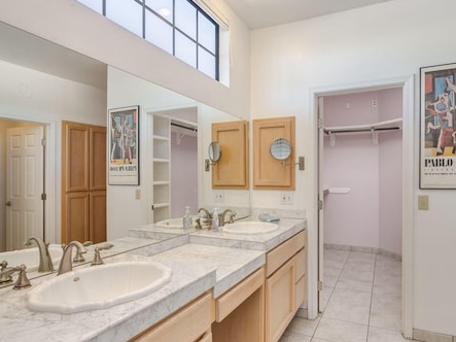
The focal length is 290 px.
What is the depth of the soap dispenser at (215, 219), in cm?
223.2
